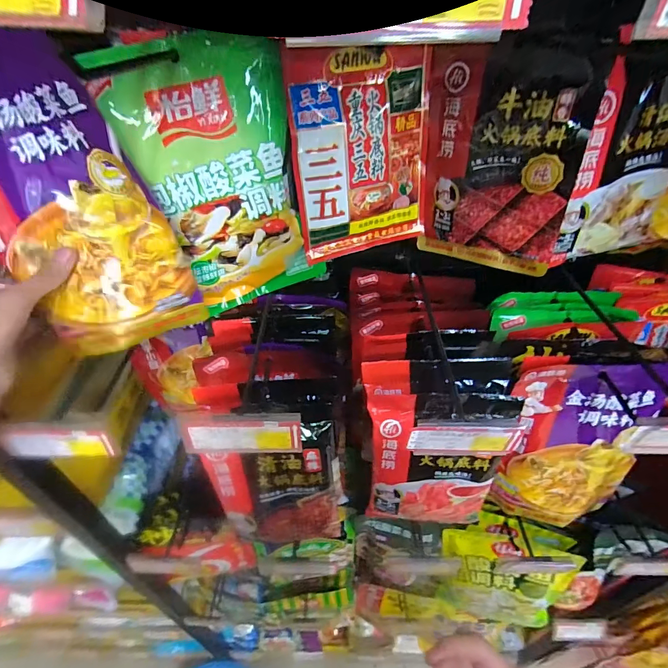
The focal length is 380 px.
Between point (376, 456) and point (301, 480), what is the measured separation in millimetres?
90

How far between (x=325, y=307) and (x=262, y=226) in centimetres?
15.6

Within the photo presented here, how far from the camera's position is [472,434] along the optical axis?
31.4cm

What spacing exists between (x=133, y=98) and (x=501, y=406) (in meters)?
0.436

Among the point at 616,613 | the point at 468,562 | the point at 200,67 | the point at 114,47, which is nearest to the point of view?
the point at 114,47

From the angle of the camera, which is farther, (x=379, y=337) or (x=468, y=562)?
(x=468, y=562)

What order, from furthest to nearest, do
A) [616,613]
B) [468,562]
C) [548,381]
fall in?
[616,613]
[468,562]
[548,381]

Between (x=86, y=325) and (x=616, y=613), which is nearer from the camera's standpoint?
(x=86, y=325)

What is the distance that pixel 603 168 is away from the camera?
39.9 centimetres

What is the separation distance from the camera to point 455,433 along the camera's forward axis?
1.034 ft

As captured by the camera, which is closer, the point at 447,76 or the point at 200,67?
the point at 200,67

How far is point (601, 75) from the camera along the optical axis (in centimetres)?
31.2

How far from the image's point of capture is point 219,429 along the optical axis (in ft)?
1.029

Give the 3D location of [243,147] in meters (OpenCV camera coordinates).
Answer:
(-0.084, -0.173, 0.351)

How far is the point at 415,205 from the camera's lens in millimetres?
466

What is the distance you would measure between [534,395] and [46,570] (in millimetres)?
844

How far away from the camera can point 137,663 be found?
40.66 inches

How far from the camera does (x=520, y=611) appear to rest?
2.159ft

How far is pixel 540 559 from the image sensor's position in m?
0.519

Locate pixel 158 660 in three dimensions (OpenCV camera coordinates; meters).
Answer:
(-0.523, 0.974, 1.126)

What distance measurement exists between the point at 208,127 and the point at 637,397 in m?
0.541

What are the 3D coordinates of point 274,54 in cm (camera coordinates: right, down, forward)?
(-5.2, -24.3, 32.9)

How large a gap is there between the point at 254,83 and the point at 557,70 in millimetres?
264
